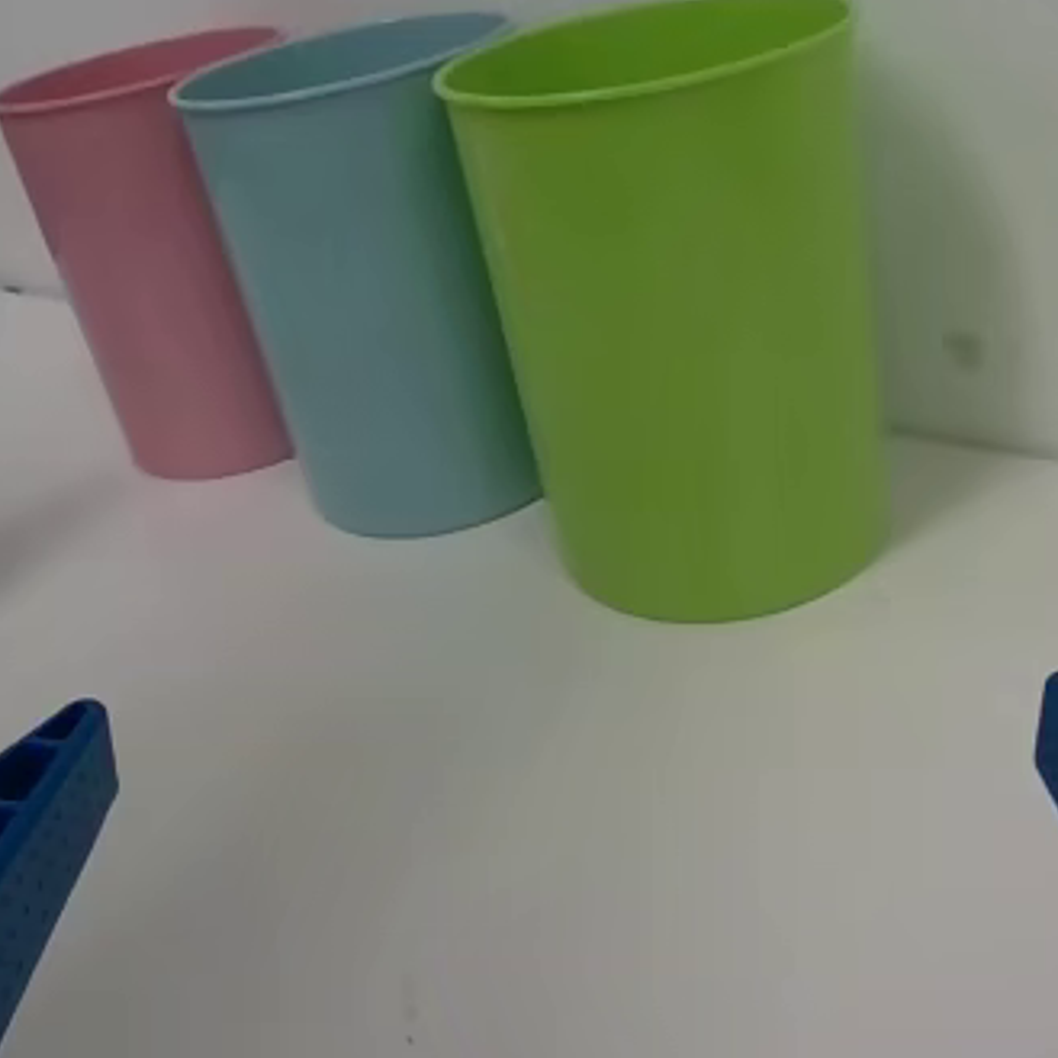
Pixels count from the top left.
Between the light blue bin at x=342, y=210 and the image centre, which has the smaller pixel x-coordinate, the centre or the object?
the object

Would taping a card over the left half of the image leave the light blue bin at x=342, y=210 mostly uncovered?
no

